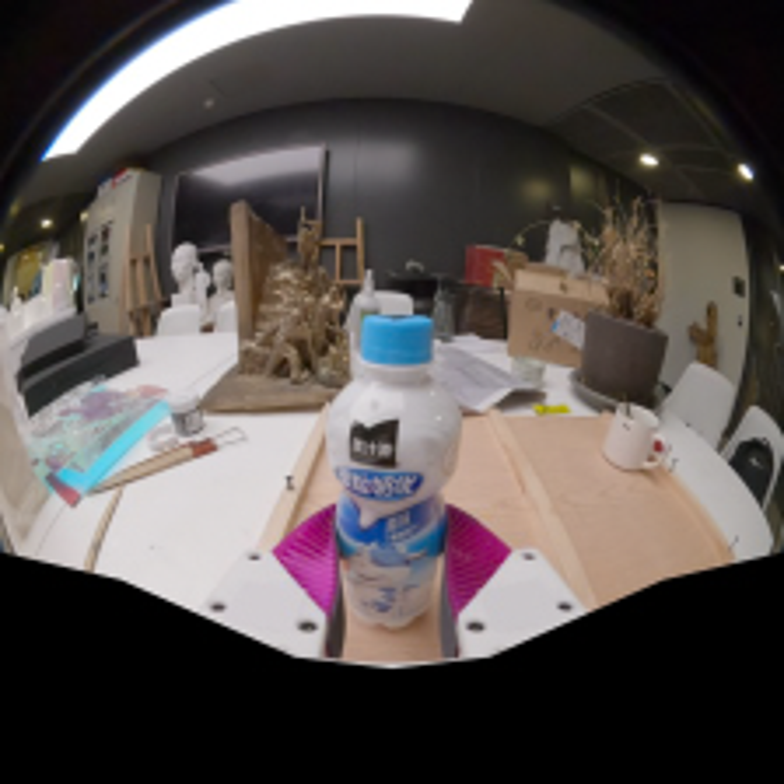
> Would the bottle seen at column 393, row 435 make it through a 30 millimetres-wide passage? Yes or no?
No.
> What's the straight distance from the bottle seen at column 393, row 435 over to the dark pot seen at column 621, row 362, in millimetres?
619 millimetres.
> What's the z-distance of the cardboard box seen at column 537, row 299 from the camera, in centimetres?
81.3 centimetres.
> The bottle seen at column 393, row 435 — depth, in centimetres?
9.8 centimetres.
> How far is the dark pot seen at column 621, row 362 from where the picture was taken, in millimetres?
497 millimetres.
